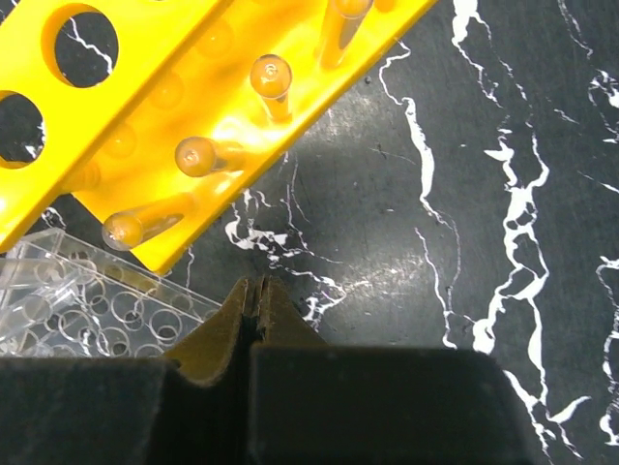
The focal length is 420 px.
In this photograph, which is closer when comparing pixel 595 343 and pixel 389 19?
pixel 389 19

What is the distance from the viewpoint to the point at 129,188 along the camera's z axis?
19.3 cm

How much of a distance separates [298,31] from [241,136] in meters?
0.052

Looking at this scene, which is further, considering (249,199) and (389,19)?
(249,199)

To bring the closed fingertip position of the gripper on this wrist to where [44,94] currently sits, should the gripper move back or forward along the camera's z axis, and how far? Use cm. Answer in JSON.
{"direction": "back", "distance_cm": 3.6}

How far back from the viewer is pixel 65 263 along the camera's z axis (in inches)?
7.55

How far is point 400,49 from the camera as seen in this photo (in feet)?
0.658

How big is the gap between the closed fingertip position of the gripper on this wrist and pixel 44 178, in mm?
75

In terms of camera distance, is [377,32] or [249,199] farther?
[249,199]

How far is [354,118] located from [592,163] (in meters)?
0.118

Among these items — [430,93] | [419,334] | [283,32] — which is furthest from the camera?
[419,334]

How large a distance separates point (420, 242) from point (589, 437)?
147 mm

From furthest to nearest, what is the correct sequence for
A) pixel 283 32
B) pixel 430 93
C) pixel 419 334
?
pixel 419 334 > pixel 430 93 > pixel 283 32

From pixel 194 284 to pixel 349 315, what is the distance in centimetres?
8.2

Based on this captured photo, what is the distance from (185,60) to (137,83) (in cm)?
7.9

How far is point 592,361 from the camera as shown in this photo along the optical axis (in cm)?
23.1

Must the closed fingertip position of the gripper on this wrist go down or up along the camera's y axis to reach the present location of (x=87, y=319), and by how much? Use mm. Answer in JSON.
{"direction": "down", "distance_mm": 27}

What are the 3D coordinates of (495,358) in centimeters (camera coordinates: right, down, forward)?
(9.8, 6.7, 22.8)

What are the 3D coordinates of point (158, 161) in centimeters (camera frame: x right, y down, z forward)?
(-7.1, -3.3, 19.2)

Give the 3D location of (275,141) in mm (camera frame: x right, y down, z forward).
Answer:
(-16, -41, 191)

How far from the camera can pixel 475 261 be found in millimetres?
219

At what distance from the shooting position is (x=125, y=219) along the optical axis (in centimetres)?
12.6

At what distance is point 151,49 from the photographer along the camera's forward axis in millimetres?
111

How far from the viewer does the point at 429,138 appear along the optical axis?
0.208m

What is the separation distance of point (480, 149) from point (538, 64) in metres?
0.046

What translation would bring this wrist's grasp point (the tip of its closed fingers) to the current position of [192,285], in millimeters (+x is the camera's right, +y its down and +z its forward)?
(-43, 9, 67)

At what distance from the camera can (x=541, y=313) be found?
22.5 cm
